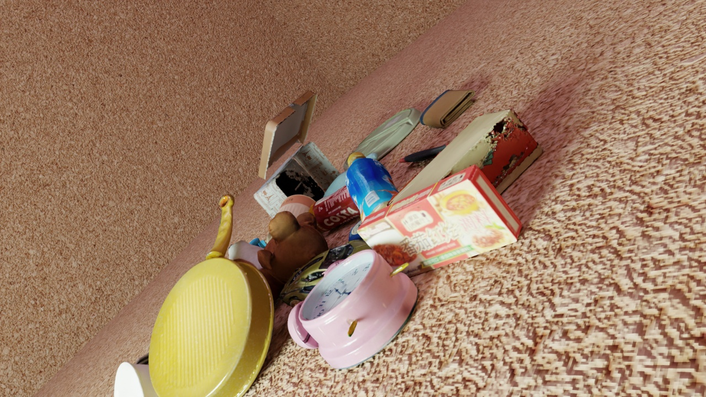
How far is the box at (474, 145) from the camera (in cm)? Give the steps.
Edges: (395, 198), (541, 149)
Physical span ≈ 17.4 cm
Apparent span = √((541 − 395)² + (198 − 149)²) = 154 px
Focal length ≈ 510 px
Distance = focal length × physical span ÷ apparent span = 510 × 17.4 ÷ 154 = 57.6 cm
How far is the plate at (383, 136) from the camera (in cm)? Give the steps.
Edges: (364, 155), (417, 109)
Physical span ≈ 16.3 cm
Apparent span = √((417 − 364)² + (155 − 109)²) = 70 px
Distance = focal length × physical span ÷ apparent span = 510 × 16.3 ÷ 70 = 118.8 cm
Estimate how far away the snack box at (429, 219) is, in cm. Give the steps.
Edges: (373, 249), (501, 195)
Physical span ≈ 13.6 cm
Apparent span = √((501 − 373)² + (249 − 195)²) = 139 px
Distance = focal length × physical span ÷ apparent span = 510 × 13.6 ÷ 139 = 49.9 cm
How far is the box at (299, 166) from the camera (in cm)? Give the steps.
Edges: (310, 91), (271, 216)
Physical span ≈ 26.9 cm
Apparent span = √((310 − 271)² + (216 − 91)²) = 131 px
Distance = focal length × physical span ÷ apparent span = 510 × 26.9 ÷ 131 = 104.7 cm
